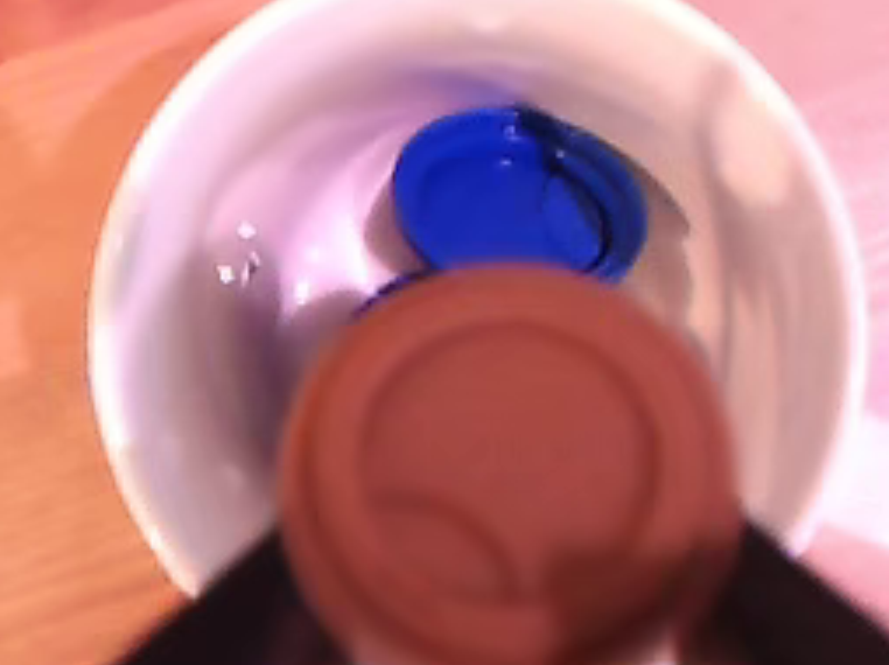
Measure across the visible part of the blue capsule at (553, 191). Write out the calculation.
True size ≈ 3.8 cm
Opposite edges: (390, 182), (645, 197)
Size in pixels = √((645 − 390)² + (197 − 182)²) = 255 px
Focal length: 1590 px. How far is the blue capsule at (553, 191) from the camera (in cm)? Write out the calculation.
Depth = focal length × true size / size in pixels = 1590 × 3.8 / 255 = 23.7 cm
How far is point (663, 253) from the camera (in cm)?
23.8
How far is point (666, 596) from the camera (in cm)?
9.6
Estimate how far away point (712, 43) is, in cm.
17.2
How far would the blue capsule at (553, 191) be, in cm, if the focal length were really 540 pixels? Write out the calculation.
Depth = focal length × true size / size in pixels = 540 × 3.8 / 255 = 8.0 cm
